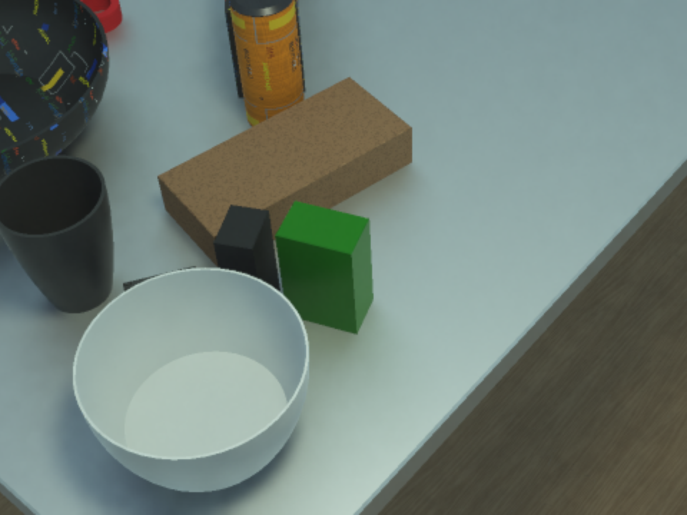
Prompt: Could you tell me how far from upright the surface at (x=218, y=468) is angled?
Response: 7 deg

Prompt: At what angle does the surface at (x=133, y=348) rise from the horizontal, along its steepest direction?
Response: 71 deg

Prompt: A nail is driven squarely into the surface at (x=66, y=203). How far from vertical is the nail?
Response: 82 deg

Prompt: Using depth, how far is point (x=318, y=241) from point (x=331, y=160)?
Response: 143 millimetres

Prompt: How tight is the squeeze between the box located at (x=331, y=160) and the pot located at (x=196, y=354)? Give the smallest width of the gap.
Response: 69 millimetres

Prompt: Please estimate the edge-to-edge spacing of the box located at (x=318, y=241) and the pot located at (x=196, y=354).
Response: 32 millimetres

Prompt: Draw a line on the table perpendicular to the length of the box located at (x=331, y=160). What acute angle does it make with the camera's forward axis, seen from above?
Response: 37 deg

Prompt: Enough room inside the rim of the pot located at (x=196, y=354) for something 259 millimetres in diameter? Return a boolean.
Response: false

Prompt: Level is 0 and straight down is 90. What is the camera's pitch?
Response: 48 deg

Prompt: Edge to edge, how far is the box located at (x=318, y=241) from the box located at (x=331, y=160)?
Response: 51 millimetres

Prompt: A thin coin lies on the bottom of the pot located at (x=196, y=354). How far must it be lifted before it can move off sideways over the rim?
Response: 71 millimetres

